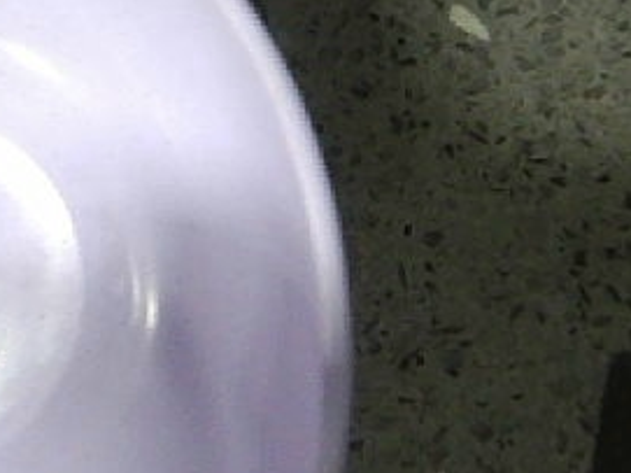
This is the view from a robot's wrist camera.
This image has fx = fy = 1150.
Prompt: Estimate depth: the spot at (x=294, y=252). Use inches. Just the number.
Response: 4.9

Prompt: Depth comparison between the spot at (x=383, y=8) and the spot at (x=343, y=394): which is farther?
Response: spot at (x=383, y=8)

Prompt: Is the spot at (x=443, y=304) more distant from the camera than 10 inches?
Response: no

